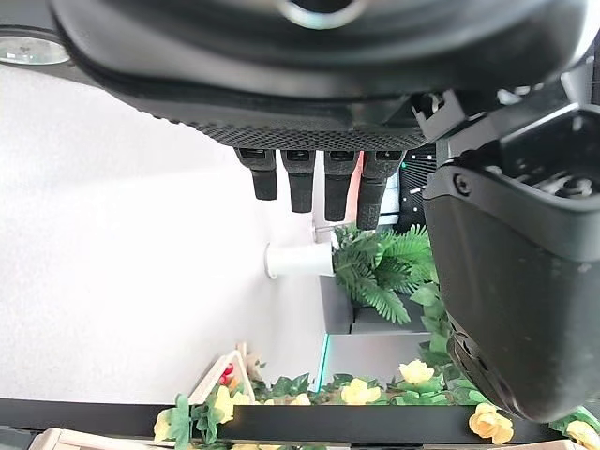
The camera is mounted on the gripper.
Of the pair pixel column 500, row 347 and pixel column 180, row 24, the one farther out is pixel column 500, row 347.
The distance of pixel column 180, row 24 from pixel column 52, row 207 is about 850 millimeters.
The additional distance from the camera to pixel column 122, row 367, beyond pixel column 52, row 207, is 136 millimeters.
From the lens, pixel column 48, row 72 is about 650 millimeters away.
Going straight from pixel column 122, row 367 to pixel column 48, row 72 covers 760 millimeters.
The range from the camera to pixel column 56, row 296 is 646 millimeters.
